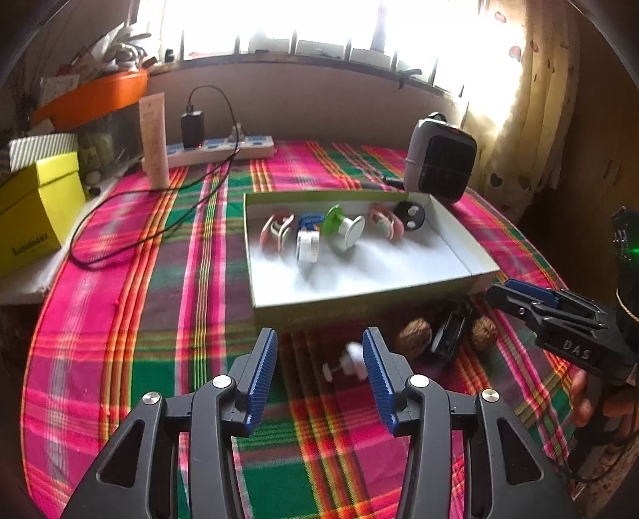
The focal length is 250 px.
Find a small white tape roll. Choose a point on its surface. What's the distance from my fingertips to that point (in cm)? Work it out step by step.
Where the fingertips would meet: at (319, 335), depth ≈ 13.1 cm
Small white tape roll: at (307, 238), depth ≈ 21.0 cm
Forward = object depth - fingertip depth = 21.0 - 13.1 = 7.9 cm
Right of the fingertips ≈ -1.0 cm
Down from the fingertips ≈ -6.3 cm
Distance = √(forward² + right² + down²) = √(7.9² + (-1.0)² + (-6.3)²) = 10.2 cm
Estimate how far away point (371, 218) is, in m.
0.29
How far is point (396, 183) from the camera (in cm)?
38.3
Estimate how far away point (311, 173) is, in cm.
37.8
